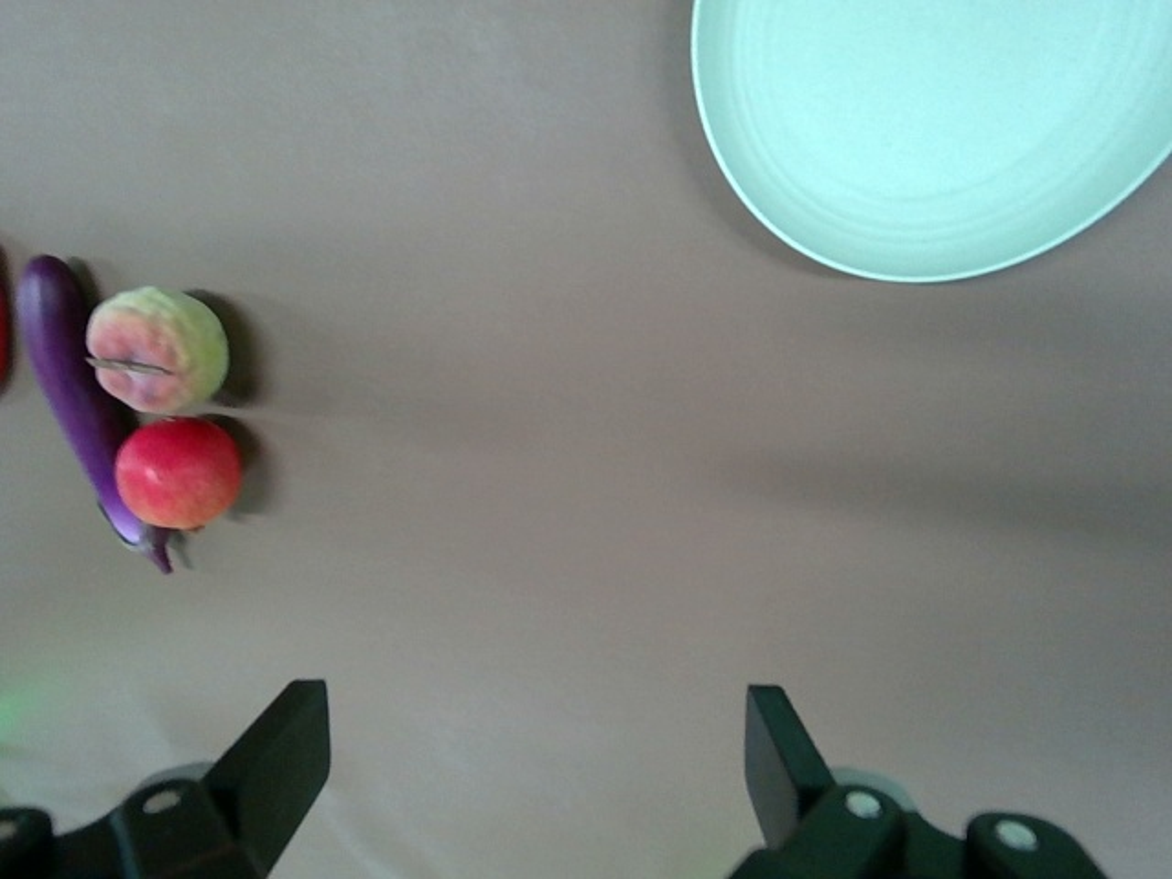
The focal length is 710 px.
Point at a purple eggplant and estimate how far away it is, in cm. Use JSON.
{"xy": [96, 422], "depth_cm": 51.5}
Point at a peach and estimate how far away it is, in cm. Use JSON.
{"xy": [156, 343], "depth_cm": 43.4}
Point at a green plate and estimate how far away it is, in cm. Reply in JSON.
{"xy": [912, 138], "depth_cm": 34.4}
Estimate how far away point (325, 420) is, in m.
0.495
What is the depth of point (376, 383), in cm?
47.4
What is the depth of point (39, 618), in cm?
65.3
